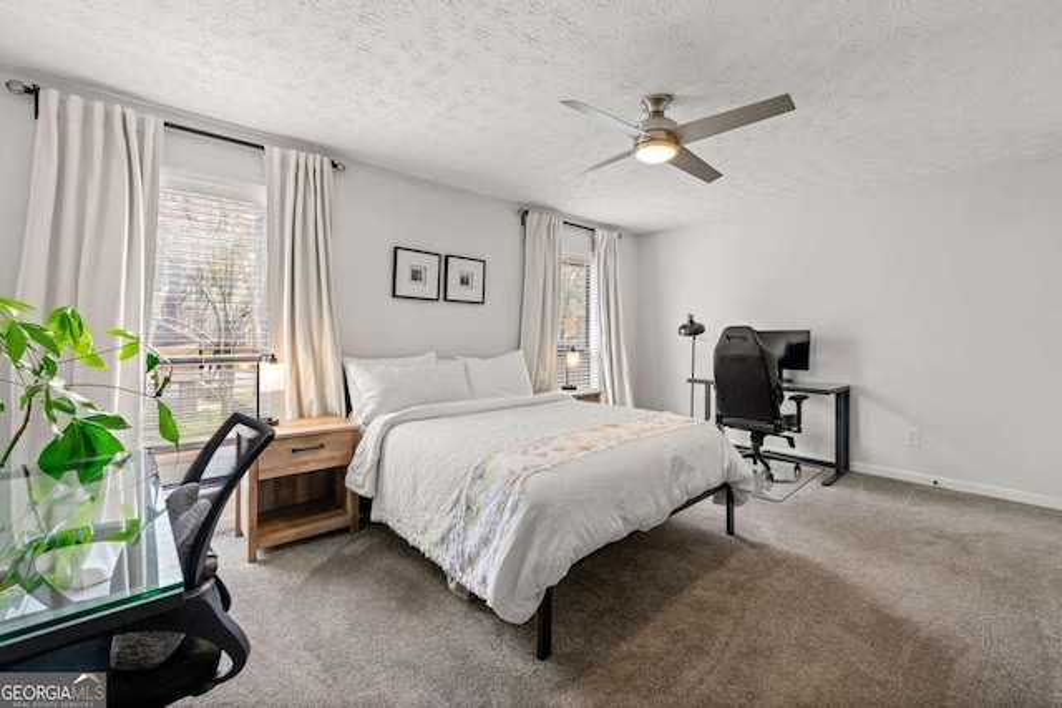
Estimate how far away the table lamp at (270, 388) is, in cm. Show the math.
Edge pixels: (271, 354), (271, 423)
Real span: about 39.0 cm
Apparent span = 423 - 354 = 69 px
Focal length: about 470 px
Distance from the camera = focal length * real span / apparent span = 470 * 39.0 / 69 = 265.7 cm
